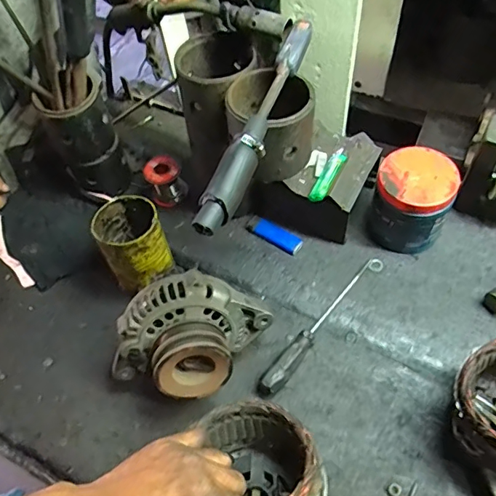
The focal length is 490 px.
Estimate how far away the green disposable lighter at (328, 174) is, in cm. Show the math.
Edge pixels: (343, 148), (314, 202)
Physical size parallel to the image plane ≈ 7.6 cm
Size in pixels = √((343 − 314)² + (202 − 148)²) = 61 px
Depth = focal length × physical size / size in pixels = 490 × 7.6 / 61 = 61.0 cm
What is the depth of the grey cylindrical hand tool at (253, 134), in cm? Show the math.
Edge pixels: (311, 27), (202, 234)
Physical size parallel to the image plane ≈ 21.5 cm
Size in pixels = √((311 − 202)² + (234 − 27)²) = 234 px
Depth = focal length × physical size / size in pixels = 490 × 21.5 / 234 = 45.0 cm
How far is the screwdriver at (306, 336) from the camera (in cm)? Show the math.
Edge pixels: (373, 262), (258, 395)
Physical size parallel to the image plane ≈ 21.0 cm
Size in pixels = √((373 − 258)² + (395 − 262)²) = 176 px
Depth = focal length × physical size / size in pixels = 490 × 21.0 / 176 = 58.5 cm
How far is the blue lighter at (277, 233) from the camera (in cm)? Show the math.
Edge pixels: (249, 219), (300, 249)
Physical size parallel to the image plane ≈ 8.0 cm
Size in pixels = √((300 − 249)² + (249 − 219)²) = 59 px
Depth = focal length × physical size / size in pixels = 490 × 8.0 / 59 = 66.4 cm
